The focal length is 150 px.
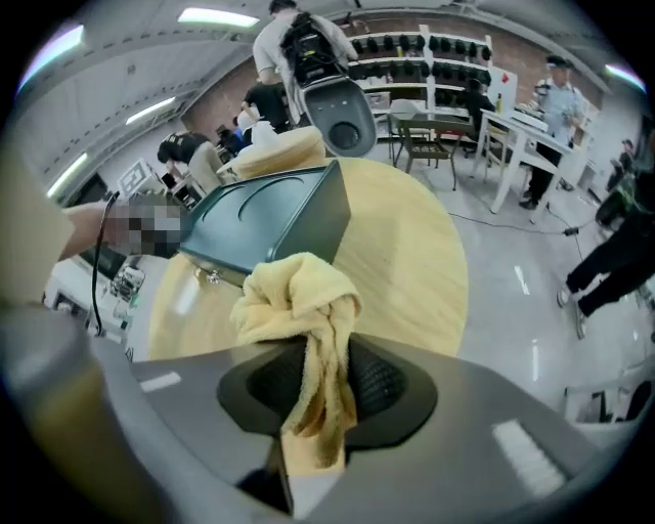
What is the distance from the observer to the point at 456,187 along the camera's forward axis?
1283 millimetres

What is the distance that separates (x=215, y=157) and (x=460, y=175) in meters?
3.063

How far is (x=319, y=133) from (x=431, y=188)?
159.7 centimetres

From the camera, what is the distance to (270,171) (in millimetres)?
283

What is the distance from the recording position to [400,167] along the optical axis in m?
1.705

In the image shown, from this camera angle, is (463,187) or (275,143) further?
(463,187)

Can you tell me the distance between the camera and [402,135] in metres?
1.317

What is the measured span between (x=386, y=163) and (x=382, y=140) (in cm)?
117.1

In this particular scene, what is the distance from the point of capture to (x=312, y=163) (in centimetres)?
30.2

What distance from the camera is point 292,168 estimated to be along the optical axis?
0.293 m

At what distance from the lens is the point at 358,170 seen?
0.970 feet

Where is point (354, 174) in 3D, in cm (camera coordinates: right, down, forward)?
(5.1, -17.2, 29.0)

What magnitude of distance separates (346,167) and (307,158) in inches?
3.51

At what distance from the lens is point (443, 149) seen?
1.116 metres

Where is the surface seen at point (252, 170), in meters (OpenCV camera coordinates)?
(-0.159, -0.181, 0.272)

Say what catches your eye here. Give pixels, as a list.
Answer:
- box [269,217]
- cloth [302,306]
